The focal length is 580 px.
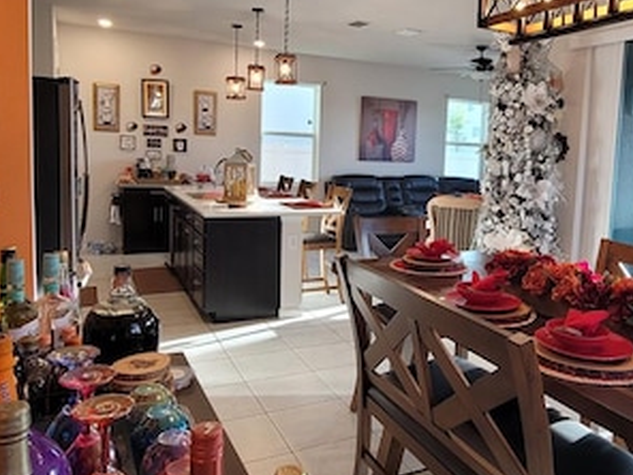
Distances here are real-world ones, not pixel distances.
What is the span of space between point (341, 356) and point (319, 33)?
4135mm

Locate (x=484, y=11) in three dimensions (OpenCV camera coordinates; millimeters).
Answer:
(671, -893, 2142)

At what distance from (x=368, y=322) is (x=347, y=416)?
134 cm

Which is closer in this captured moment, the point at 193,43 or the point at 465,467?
the point at 465,467

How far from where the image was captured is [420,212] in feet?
27.7

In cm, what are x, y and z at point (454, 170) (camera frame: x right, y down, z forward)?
(243, -117, 960)

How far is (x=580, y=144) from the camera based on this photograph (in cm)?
416

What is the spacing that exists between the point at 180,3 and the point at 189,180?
8.61ft

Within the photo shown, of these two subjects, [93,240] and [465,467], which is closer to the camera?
[465,467]

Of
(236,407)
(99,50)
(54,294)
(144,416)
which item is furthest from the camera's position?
(99,50)

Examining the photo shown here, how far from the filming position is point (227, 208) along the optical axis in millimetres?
4733

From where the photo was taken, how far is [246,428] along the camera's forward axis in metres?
3.00

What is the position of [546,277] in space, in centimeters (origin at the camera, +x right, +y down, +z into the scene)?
(87, 15, 205)

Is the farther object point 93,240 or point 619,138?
point 93,240

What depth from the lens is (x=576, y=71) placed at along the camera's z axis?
13.8ft

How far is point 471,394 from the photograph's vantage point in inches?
57.3

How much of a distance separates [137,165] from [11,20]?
15.7ft

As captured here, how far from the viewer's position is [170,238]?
6.65 metres

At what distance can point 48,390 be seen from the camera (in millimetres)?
1203

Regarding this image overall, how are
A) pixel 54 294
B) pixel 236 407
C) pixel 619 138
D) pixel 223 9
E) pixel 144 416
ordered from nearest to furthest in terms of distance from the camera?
pixel 144 416 → pixel 54 294 → pixel 236 407 → pixel 619 138 → pixel 223 9

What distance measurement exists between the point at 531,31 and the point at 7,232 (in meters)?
2.65

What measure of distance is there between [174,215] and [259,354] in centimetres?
261

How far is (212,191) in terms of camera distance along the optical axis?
6.06 m
